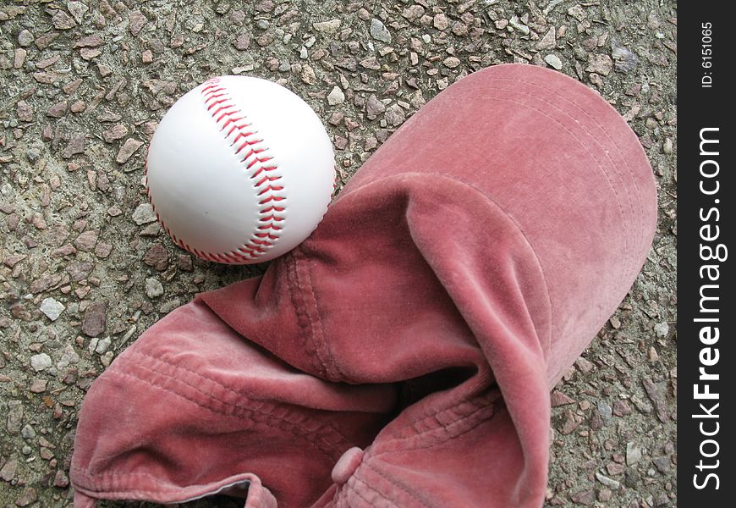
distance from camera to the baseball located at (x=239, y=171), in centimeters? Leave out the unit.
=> 40.5
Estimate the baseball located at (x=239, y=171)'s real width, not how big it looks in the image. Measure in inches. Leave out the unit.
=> 2.9
